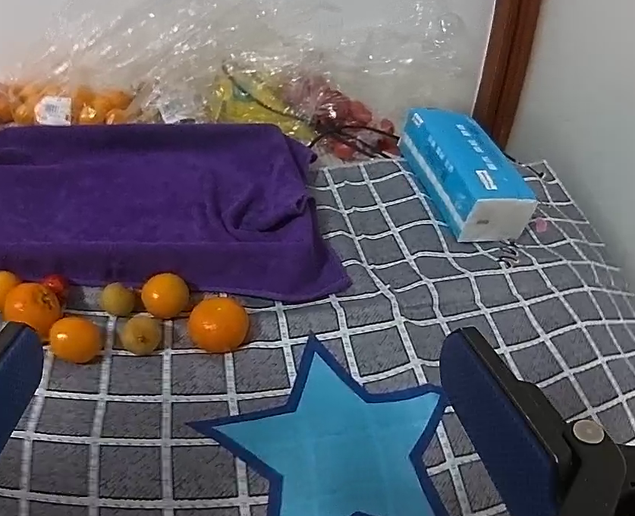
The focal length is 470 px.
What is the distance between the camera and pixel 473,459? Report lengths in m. 0.28 m
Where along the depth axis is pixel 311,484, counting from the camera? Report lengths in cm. 26 cm
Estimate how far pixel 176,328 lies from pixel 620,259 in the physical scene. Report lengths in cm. 52 cm
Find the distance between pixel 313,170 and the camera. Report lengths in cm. 51 cm
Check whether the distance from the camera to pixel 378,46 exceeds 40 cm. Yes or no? Yes
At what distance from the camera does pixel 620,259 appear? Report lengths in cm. 50 cm
